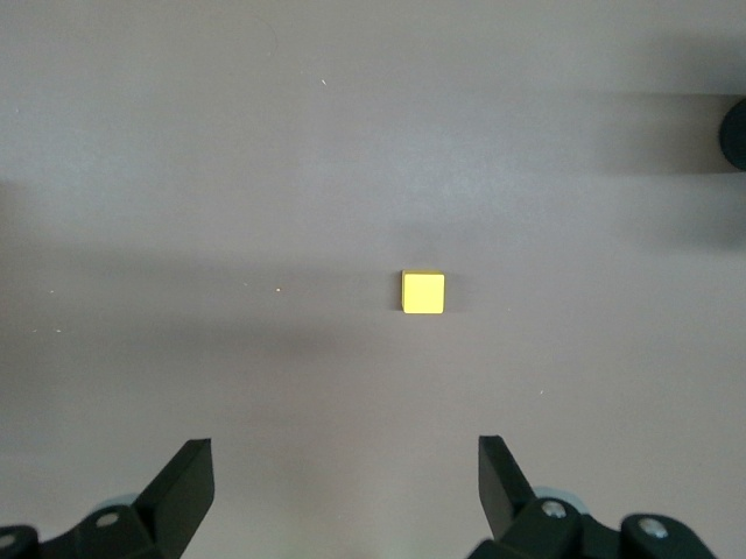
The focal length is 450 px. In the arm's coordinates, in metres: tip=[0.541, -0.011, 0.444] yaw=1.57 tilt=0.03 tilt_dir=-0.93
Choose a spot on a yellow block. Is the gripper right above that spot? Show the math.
Yellow block: pixel (423, 285)
Going straight down, the gripper lands at: (373, 280)
Offset right in the image ≈ 0.064 m
Offset up in the image ≈ -0.001 m
Image right, in the arm's axes = (cos(yaw), sin(yaw)) = (cos(1.57), sin(1.57)) = (0.001, 1.000)
Image up, in the arm's axes = (-sin(yaw), cos(yaw)) = (-1.000, 0.001)
Move = offset right × image right + offset up × image up = 0.064 × (0.001, 1.000) + (-0.001) × (-1.000, 0.001) = (0.001, 0.064) m
Goal = tip + move = (0.541, -0.011) + (0.001, 0.064) = (0.542, 0.053) m
Length of the move = √(0.001² + 0.064²) = 0.064 m
Lined up (within 0.02 m)? 0.064 ≥ 0.02, so no
